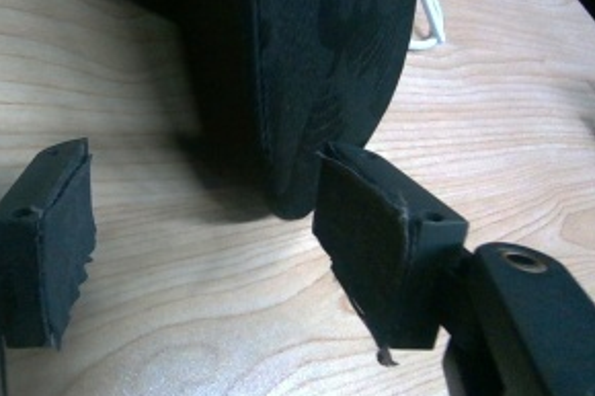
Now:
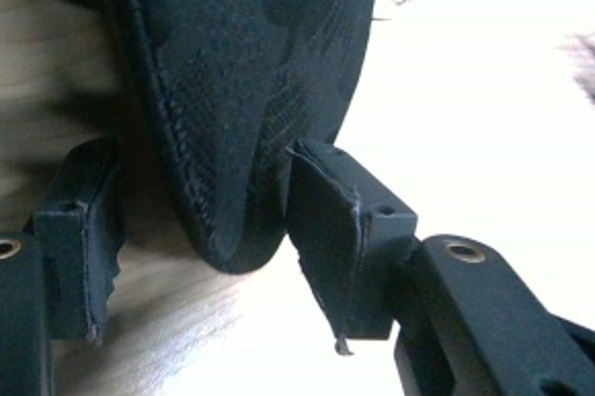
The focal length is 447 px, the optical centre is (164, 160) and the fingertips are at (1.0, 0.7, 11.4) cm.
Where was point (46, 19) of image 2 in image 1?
[153, 27]
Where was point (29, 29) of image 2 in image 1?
[141, 33]
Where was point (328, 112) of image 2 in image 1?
[360, 123]
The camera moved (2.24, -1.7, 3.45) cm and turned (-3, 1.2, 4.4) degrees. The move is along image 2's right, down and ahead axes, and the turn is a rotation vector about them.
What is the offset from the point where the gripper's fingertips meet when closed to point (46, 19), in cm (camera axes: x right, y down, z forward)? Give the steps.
Same point in image 1: (153, 27)
Lens distortion: small
Without the rotation = (153, 27) rotated by (3, -1.2, -4.4) degrees = (132, 3)
Parallax in x = 132 − 46 = 86 px
Pixels from centre = 132 − 164 = -32 px
Depth = (focal length × move right − pixels from centre × move ahead) / parallax = (447 × 2.24 − (-32) × 3.45) / 86 = (1001.28 − (-110.4)) / 86 = 1111.68 / 86 = 12.9 cm
Right of the camera = (x − centre x) × depth / focal length = (46 − 164) × 12.9 / 447 = -3.4 cm
Down from the camera = (y − centre y) × depth / focal length = (19 − 160) × 12.9 / 447 = -4.1 cm
Offset = (right, down, depth) − fingertips = (-3.4, -4.1, 12.9) − (1.0, 0.7, 11.4) = (-4.4, -4.8, 1.5) cm
Between the fingers? no
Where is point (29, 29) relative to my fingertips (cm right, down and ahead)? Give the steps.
Same point in image 1: (141, 33)
Lens distortion: small
Without the rotation = (141, 33) rotated by (3, -1.2, -4.4) degrees = (120, 10)
Parallax in x = 120 − 29 = 91 px
Pixels from centre = 120 − 164 = -44 px
Depth = (focal length × move right − pixels from centre × move ahead) / parallax = (447 × 2.24 − (-44) × 3.45) / 91 = (1001.28 − (-151.8)) / 91 = 1153.08 / 91 = 12.7 cm
Right of the camera = (x − centre x) × depth / focal length = (29 − 164) × 12.7 / 447 = -3.8 cm
Down from the camera = (y − centre y) × depth / focal length = (29 − 160) × 12.7 / 447 = -3.7 cm
Offset = (right, down, depth) − fingertips = (-3.8, -3.7, 12.7) − (1.0, 0.7, 11.4) = (-4.8, -4.4, 1.3) cm
Between the fingers? no
